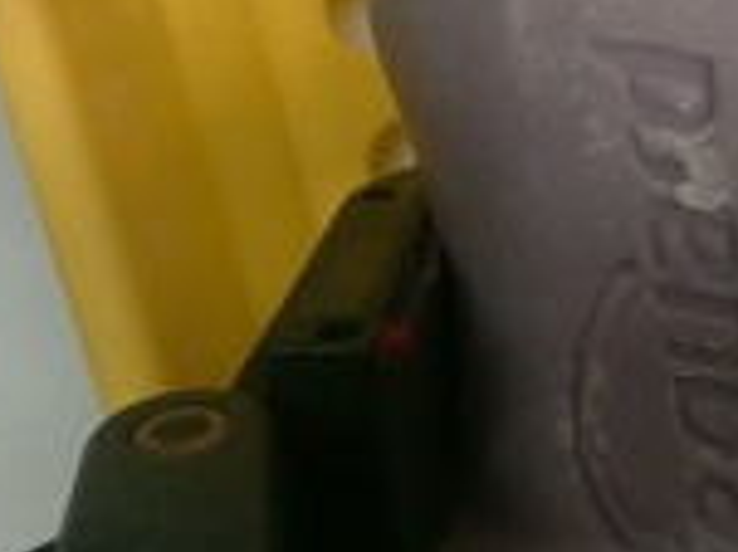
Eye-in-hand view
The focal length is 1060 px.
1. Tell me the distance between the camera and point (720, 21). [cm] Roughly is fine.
7 cm
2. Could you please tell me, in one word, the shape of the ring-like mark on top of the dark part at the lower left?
Round
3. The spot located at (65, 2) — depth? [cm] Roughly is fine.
10 cm
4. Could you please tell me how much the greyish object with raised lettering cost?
I'm sorry, but the photo doesn't show how much it cost.
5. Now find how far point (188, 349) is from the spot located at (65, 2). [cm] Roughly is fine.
3 cm
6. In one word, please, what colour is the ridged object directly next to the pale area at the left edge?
Yellow
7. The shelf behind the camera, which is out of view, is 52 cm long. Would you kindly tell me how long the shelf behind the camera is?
The shelf behind the camera is 52 cm long.
